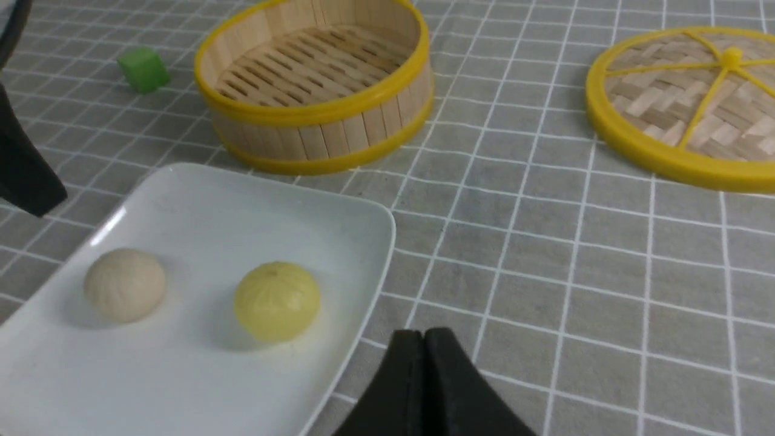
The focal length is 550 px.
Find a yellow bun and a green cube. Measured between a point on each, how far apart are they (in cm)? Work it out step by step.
Yellow bun: at (278, 291), depth ≈ 34.7 cm
Green cube: at (141, 64), depth ≈ 59.3 cm
Offset in the image plane ≈ 29.5 cm
Depth offset = 59.3 - 34.7 = 24.6 cm
Straight-line distance = √(offset in the image plane² + depth offset²) = √(29.5² + 24.6²) = 38.4 cm
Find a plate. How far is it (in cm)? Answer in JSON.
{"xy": [171, 374], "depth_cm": 36.0}
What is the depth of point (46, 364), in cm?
37.6
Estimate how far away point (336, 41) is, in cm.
59.2
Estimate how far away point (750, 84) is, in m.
0.45
